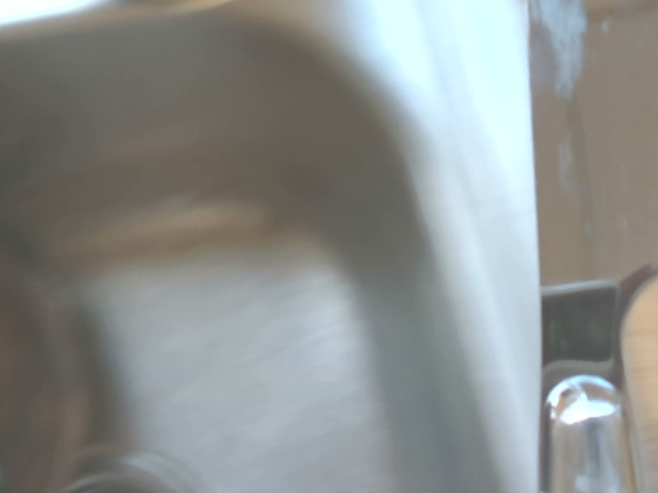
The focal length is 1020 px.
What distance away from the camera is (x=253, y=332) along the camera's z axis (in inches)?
19.73

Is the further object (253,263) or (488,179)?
(253,263)

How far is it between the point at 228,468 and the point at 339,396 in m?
0.064

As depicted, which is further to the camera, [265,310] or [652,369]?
[265,310]

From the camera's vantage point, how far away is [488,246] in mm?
306

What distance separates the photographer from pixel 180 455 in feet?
1.644

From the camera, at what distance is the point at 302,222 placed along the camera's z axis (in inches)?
19.31

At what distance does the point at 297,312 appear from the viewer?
19.66 inches

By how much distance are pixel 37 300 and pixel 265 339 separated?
0.109 meters

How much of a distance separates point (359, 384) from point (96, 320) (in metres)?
0.132

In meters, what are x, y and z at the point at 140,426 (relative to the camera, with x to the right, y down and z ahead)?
(-0.091, 0.087, 0.502)

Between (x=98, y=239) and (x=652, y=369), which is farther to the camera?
(x=98, y=239)

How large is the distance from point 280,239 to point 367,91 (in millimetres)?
190

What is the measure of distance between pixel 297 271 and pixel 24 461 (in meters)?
0.153

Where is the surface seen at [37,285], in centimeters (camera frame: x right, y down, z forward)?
(-13.8, 1.8, 49.3)

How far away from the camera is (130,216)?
0.494 metres

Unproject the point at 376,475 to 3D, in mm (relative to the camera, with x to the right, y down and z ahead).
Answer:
(23, 109, 490)

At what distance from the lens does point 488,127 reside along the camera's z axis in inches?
12.23

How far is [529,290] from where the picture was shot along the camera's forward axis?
0.304m

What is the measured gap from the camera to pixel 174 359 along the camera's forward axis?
1.649 ft
